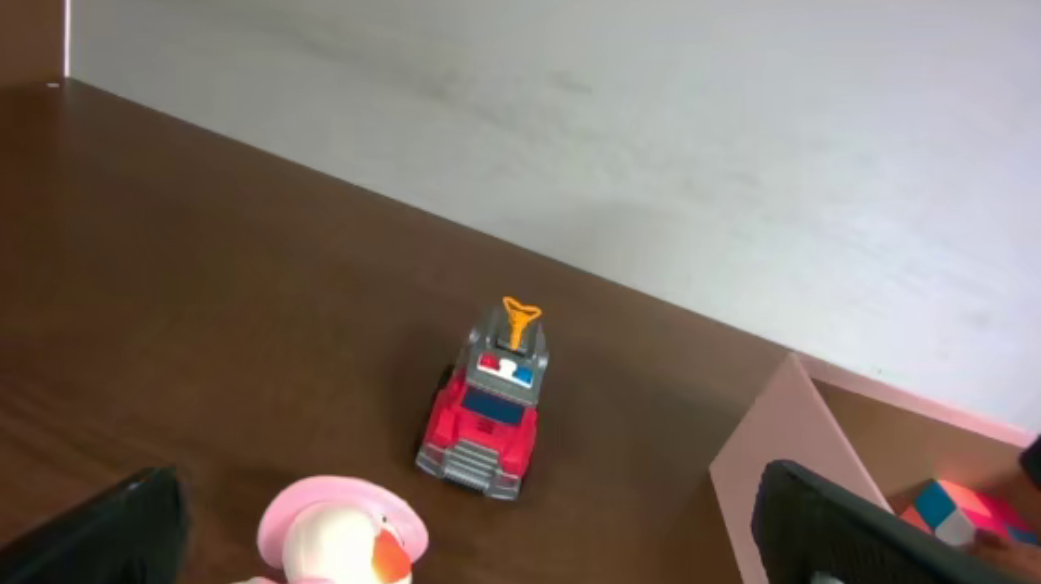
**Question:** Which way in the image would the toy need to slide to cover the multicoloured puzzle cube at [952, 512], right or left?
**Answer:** right

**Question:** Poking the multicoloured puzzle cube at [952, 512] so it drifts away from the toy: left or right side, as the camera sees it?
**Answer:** left

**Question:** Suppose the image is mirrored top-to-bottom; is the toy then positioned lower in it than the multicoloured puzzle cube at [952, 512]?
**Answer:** yes

